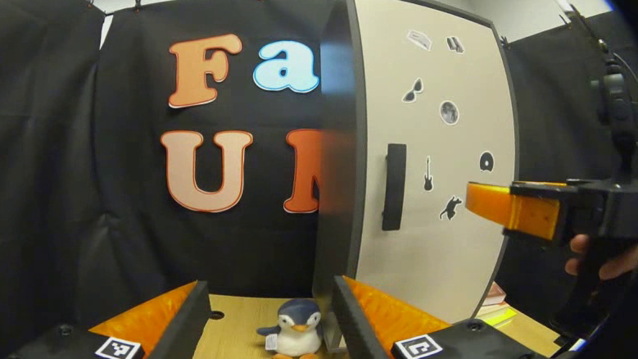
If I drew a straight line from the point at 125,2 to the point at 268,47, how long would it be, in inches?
Approximately 32.1 inches.
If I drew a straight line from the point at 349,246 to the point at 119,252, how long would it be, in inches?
Approximately 33.1 inches.
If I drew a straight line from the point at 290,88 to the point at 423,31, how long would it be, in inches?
Approximately 22.9 inches.
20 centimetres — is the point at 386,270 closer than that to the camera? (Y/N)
N
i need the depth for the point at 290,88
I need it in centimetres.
It's roughly 88.2 centimetres from the lens.
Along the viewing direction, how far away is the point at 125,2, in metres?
Depth: 0.701 metres.
